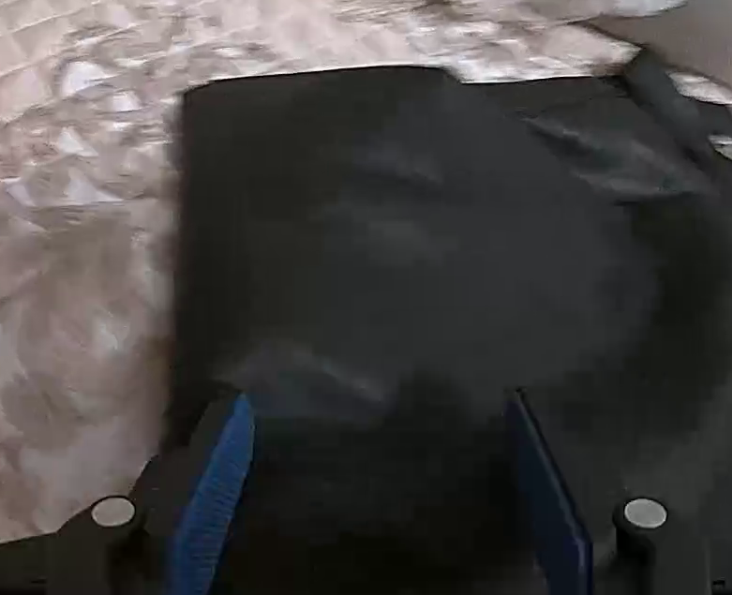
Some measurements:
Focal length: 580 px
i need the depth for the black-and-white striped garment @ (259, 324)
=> can't see any black-and-white striped garment
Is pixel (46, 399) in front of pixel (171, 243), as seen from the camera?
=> yes
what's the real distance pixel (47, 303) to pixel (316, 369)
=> 8.0 cm
